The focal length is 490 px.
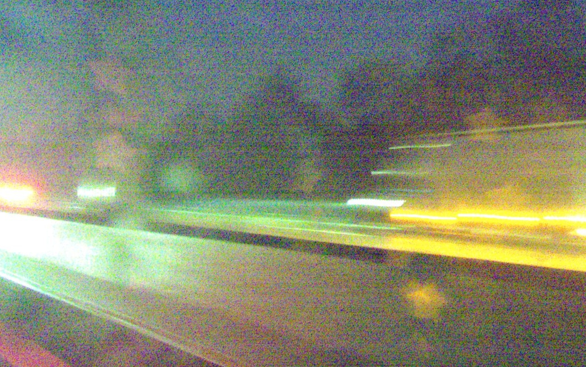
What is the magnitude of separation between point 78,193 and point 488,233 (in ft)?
231

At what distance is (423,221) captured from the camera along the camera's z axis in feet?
55.9

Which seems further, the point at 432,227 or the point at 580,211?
the point at 432,227

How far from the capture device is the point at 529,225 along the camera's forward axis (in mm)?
14255

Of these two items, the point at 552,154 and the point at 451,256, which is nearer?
the point at 552,154

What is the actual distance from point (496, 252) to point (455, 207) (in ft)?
6.94

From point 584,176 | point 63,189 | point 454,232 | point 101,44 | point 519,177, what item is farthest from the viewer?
point 63,189

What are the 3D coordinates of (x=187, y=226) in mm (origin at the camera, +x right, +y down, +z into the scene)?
(-1766, 703, 8638)

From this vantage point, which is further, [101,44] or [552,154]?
[552,154]

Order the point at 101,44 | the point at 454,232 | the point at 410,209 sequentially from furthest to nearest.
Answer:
the point at 410,209 > the point at 454,232 > the point at 101,44

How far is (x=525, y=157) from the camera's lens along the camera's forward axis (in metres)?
14.2

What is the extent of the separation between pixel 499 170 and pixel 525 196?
3.66 ft

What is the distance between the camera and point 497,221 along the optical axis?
14941 millimetres

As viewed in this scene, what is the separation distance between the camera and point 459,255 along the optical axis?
15954mm

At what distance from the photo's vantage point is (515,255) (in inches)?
567

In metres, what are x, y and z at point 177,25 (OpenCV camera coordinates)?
(-0.35, -0.47, 1.55)

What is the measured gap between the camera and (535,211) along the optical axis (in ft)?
45.9

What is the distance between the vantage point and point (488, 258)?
49.4 feet

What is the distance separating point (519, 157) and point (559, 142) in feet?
4.02

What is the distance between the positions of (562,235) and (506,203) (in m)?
1.82

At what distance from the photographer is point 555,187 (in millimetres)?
13604

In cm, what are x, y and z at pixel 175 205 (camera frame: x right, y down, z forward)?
(-1125, 206, 4935)

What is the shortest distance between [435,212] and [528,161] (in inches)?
146
